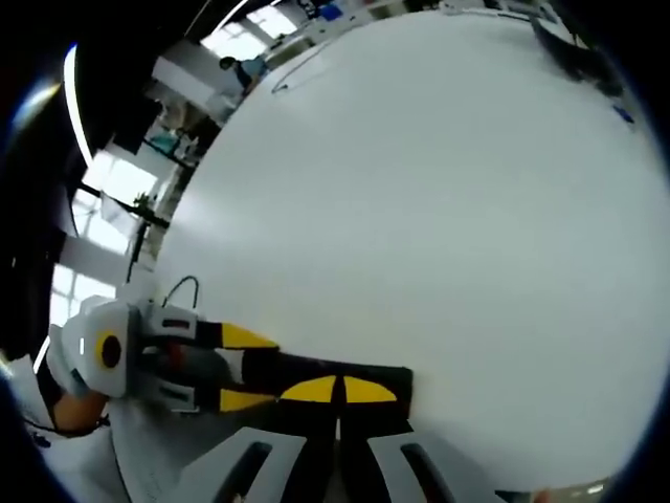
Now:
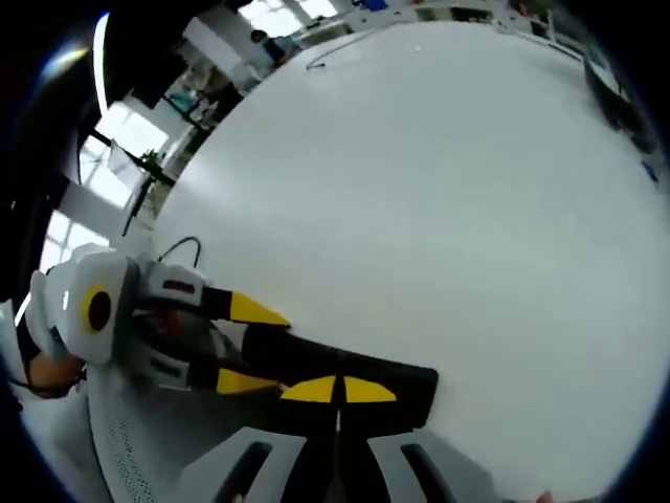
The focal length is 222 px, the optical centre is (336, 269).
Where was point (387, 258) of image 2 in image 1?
[356, 269]
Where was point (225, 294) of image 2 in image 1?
[216, 326]
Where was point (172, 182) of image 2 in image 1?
[166, 224]
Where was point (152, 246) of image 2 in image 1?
[157, 289]
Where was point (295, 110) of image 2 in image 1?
[265, 138]
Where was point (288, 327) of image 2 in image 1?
[277, 348]
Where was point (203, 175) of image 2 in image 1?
[193, 213]
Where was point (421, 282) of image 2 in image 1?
[389, 286]
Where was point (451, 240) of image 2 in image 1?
[414, 240]
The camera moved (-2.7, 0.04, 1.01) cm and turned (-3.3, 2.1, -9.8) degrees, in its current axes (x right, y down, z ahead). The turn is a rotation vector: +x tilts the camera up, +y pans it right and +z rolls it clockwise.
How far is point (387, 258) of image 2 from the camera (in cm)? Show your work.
Match in image 1: (356, 269)
Lens distortion: small
Without the rotation = (356, 269) rotated by (3.3, -2.1, 9.8) degrees = (349, 259)
Shift in x = 349 - 387 = -38 px
Pixels from centre = 349 - 336 = 13 px
Depth = (focal length * move right - pixels from centre * move ahead) / shift = (222 * (-2.7) - 13 * 1.01) / (-38) = (-599.4 - 13.13) / (-38) = -612.53 / (-38) = 16.1 cm
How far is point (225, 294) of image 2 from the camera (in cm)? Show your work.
Match in image 1: (216, 326)
Lens distortion: too large to triangulate
Estimated depth ≈ 13.7 cm
